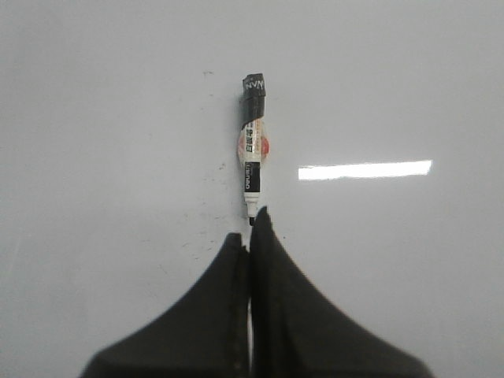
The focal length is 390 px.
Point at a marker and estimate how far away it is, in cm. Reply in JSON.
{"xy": [253, 142], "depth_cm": 34.7}
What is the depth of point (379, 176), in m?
0.365
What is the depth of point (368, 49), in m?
0.370
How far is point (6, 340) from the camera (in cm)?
37.3
